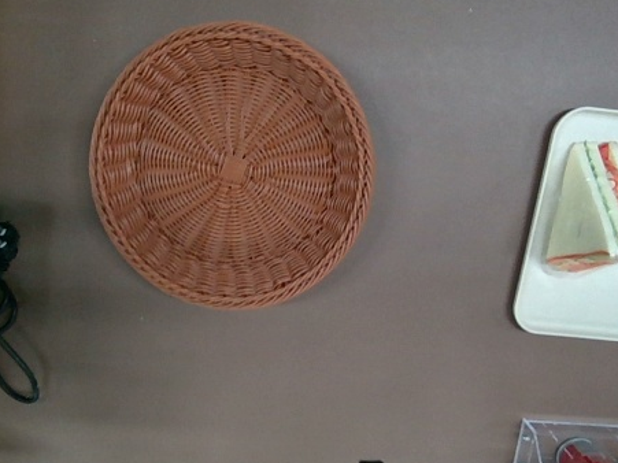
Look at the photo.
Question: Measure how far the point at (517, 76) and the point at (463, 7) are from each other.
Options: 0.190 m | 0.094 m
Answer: 0.094 m

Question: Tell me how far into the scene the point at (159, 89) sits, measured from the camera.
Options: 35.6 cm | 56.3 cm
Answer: 56.3 cm

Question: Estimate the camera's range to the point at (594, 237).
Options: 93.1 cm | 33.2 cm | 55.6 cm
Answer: 55.6 cm

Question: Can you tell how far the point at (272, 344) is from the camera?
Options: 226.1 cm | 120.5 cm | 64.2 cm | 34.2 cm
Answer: 64.2 cm

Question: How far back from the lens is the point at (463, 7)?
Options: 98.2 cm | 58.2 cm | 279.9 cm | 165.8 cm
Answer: 58.2 cm

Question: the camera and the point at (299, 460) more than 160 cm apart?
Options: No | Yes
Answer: No

